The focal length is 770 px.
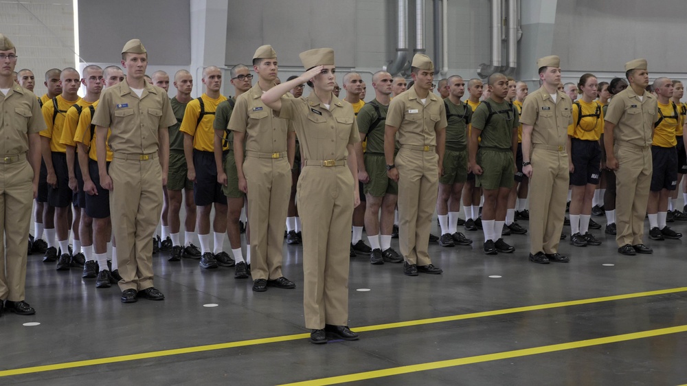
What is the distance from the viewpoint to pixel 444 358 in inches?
166

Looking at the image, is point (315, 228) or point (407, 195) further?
point (407, 195)

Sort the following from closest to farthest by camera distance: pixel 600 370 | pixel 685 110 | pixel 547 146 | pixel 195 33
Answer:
pixel 600 370, pixel 547 146, pixel 685 110, pixel 195 33

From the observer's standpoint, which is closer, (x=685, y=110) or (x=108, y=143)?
(x=108, y=143)

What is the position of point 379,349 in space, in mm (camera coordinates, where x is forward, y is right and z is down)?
(4422, 207, 900)

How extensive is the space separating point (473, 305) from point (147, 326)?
7.46 ft

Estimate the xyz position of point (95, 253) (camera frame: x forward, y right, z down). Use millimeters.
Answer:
(6418, -2061, 506)

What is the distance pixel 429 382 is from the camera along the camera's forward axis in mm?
3820

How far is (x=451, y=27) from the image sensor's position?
1542 centimetres

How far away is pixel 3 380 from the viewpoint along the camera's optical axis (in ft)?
12.9

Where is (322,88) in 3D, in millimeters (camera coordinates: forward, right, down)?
(4633, -126, -629)

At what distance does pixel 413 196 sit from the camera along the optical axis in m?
6.74

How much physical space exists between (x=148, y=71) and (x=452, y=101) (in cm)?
636

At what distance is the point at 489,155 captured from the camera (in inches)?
307

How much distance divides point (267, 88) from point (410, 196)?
159 centimetres

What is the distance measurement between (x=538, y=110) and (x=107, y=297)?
4125 mm

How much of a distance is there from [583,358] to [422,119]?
3008mm

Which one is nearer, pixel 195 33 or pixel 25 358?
pixel 25 358

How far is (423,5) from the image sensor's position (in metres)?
14.5

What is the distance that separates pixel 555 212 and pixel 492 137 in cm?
103

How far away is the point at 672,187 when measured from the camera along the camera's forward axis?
8.55 m

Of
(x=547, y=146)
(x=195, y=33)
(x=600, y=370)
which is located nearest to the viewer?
(x=600, y=370)

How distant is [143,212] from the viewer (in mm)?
5801
